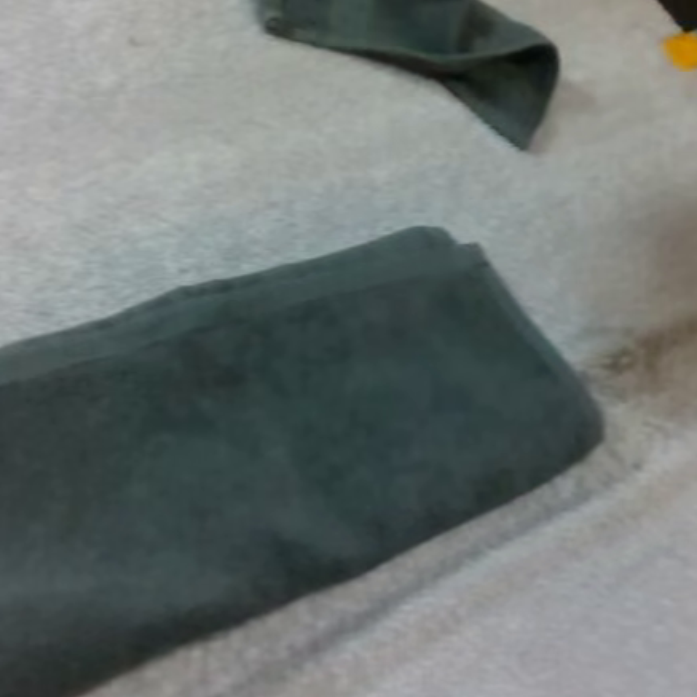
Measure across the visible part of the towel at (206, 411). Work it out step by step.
Real span ≈ 13.0 cm
Edge pixels: (158, 299), (289, 601)
Span in pixels = √((289 - 158)² + (601 - 299)²) = 329 px
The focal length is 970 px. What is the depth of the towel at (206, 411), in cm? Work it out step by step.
Depth = focal length · real span / span in pixels = 970 · 13.0 / 329 = 38.3 cm
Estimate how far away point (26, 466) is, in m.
0.34
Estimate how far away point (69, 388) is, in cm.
35.9
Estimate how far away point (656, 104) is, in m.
0.57
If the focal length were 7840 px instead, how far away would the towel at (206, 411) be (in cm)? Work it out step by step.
Depth = focal length · real span / span in pixels = 7840 · 13.0 / 329 = 309.8 cm
